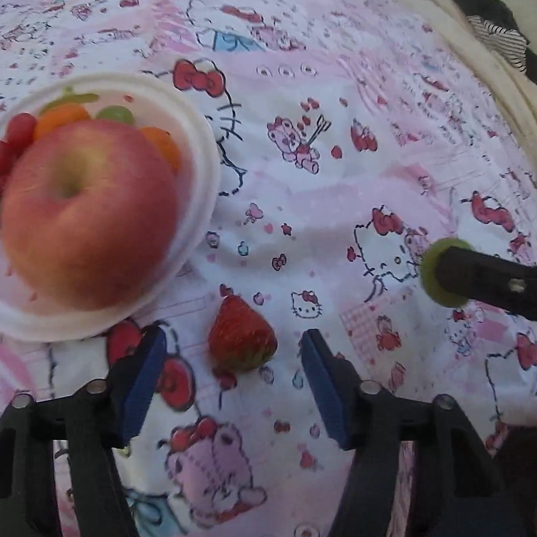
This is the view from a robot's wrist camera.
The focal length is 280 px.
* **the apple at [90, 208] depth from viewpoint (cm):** 7.9
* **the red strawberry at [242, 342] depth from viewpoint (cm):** 12.0
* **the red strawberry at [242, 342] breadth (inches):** 1.2
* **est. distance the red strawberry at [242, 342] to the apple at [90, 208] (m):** 0.084
